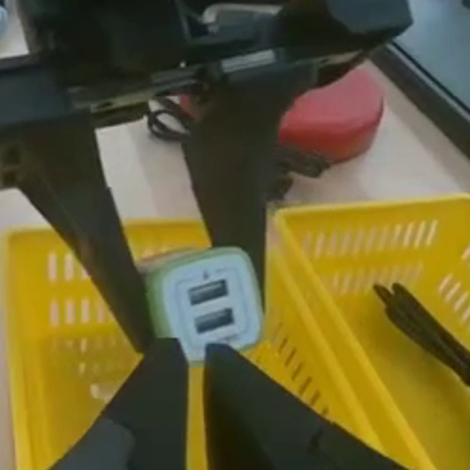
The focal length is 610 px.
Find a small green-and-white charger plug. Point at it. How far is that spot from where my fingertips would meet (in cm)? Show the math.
Where the fingertips would meet: pixel (209, 387), depth ≈ 10.9 cm
Small green-and-white charger plug: pixel (202, 293), depth ≈ 19.3 cm
Ahead = object depth - fingertip depth = 19.3 - 10.9 = 8.4 cm
Right of the fingertips ≈ 0.6 cm
Down from the fingertips ≈ -1.5 cm
Distance = sqrt(ahead^2 + right^2 + down^2) = sqrt(8.4^2 + 0.6^2 + (-1.5)^2) = 8.6 cm
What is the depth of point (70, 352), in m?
0.28
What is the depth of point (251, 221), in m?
0.21
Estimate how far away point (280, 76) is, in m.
0.20
